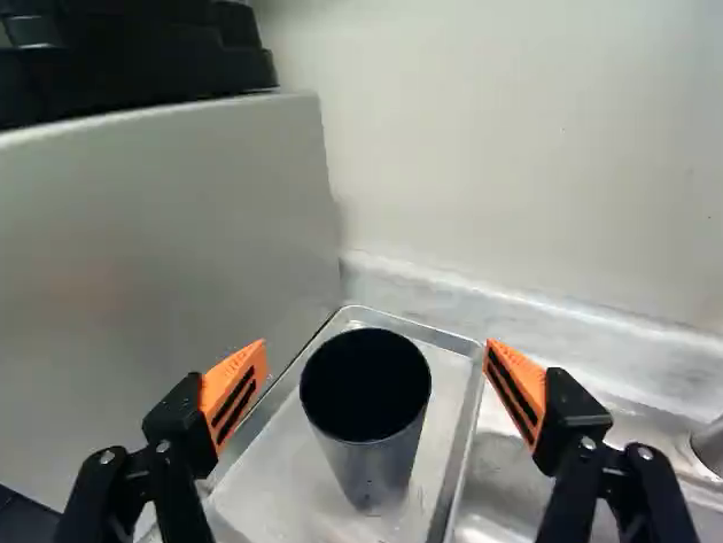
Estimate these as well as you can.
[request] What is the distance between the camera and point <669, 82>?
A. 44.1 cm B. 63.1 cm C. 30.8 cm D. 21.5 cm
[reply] D.
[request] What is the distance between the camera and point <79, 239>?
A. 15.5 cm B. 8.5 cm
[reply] A.
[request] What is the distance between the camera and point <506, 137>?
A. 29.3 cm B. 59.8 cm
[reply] A.
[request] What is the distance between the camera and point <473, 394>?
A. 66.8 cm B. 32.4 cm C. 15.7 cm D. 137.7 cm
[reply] B.
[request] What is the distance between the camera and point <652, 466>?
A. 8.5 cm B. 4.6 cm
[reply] A.
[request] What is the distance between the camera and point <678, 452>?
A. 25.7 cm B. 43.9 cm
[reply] A.
